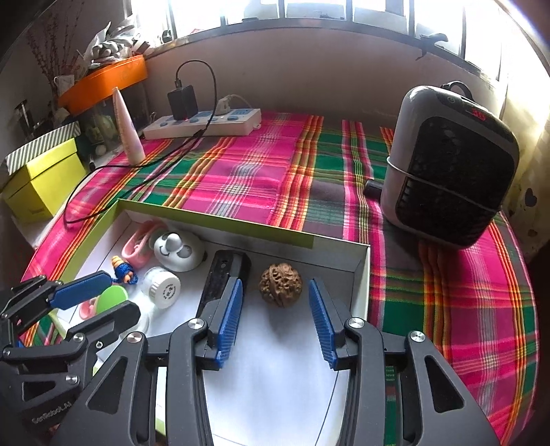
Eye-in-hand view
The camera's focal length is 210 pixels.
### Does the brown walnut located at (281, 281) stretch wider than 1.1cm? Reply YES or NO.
YES

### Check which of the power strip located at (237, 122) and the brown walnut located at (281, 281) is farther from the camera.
The power strip

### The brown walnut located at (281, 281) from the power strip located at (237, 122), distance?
About 27.8cm

